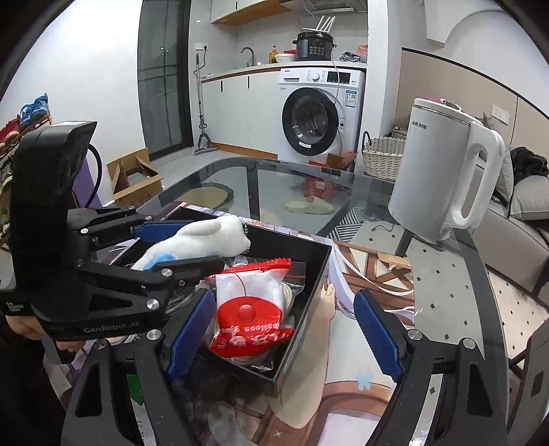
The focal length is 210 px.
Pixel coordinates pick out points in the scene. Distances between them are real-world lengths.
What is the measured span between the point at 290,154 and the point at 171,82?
1.595 meters

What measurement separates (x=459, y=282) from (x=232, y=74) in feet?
7.660

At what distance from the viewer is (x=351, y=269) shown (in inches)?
9.93

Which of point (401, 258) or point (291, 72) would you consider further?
point (291, 72)

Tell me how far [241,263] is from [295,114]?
4.661ft

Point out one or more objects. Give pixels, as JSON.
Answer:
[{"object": "black box", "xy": [302, 302]}]

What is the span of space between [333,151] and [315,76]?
1.750ft

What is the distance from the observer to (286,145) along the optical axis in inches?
58.33

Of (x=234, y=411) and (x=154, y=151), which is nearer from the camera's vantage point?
(x=234, y=411)

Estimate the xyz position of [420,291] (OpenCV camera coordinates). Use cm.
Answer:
(57.2, 22.4, 73.1)

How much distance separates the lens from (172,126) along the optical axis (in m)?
1.822

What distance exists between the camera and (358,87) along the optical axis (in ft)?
3.153

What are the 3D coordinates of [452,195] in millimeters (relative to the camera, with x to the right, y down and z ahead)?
(263, -67, 249)

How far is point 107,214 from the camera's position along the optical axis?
13.6cm

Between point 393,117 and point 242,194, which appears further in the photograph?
point 393,117

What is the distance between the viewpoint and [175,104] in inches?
67.43

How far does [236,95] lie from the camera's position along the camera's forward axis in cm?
160.7

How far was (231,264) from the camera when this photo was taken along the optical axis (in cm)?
18.7
